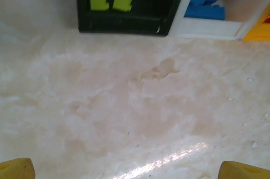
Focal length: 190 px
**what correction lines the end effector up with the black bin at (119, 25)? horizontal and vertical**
left: 1.0 centimeters, up: 5.6 centimeters

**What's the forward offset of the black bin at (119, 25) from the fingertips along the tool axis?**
approx. 18.7 centimeters

